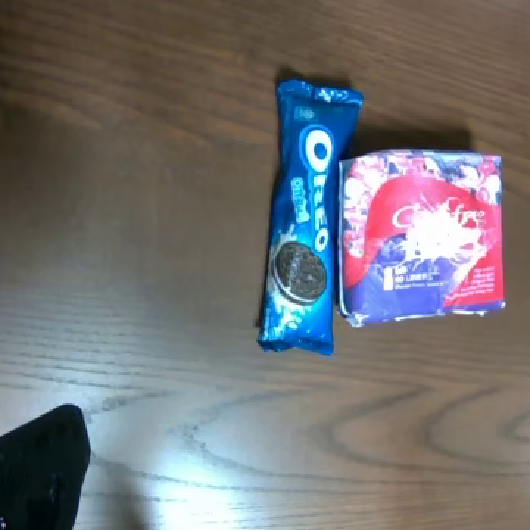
Moving forward 40 cm along where it's aimed, does the hand stay short of the red-and-purple packet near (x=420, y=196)? Yes or no?
No.
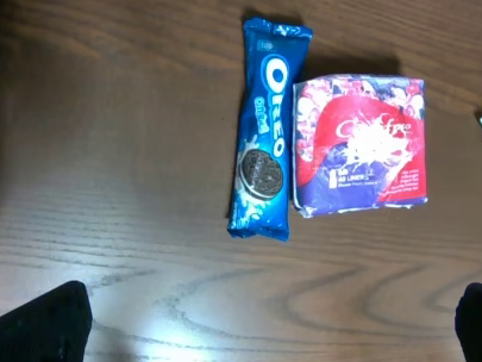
Moving forward 60 cm along where it's aimed, does the hand stay short of the red-and-purple packet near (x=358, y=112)? Yes or no?
No.
